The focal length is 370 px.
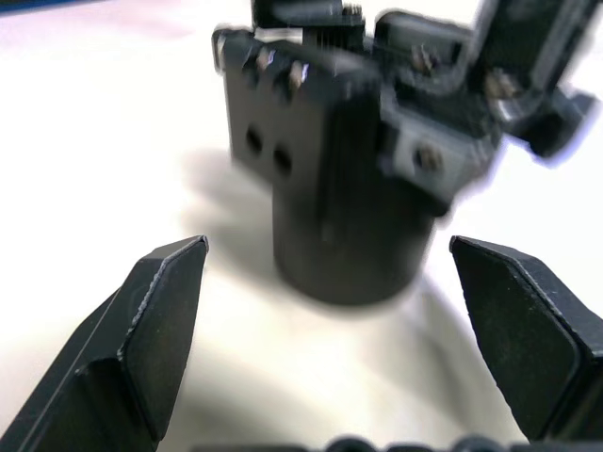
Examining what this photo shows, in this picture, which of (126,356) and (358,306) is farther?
(358,306)

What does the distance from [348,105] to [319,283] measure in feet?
0.174

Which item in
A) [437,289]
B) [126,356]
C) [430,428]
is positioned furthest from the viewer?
[437,289]

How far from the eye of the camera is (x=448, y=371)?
91 mm

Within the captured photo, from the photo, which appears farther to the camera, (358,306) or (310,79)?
(358,306)

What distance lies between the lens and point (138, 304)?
6.5 cm

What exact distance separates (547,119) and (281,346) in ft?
0.254

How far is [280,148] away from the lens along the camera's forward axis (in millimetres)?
76

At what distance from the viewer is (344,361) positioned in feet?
0.305

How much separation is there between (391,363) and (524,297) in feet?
0.122

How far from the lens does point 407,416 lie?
0.274 feet

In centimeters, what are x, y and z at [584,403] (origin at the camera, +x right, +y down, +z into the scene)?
(4.5, 2.8, 5.8)

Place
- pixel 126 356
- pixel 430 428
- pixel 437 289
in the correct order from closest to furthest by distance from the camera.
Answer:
1. pixel 126 356
2. pixel 430 428
3. pixel 437 289

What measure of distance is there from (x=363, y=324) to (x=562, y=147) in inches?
2.42

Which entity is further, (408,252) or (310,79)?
(408,252)

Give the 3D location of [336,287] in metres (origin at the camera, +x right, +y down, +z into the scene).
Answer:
(0.010, 0.017, 0.100)

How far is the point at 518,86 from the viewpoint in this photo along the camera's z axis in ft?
0.210

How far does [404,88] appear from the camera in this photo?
0.069m

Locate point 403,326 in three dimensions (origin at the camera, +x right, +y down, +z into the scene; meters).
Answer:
(0.028, 0.027, 0.101)

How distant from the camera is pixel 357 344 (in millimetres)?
96

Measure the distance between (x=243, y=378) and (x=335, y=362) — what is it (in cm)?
2.3

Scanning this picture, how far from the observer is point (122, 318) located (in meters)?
0.063
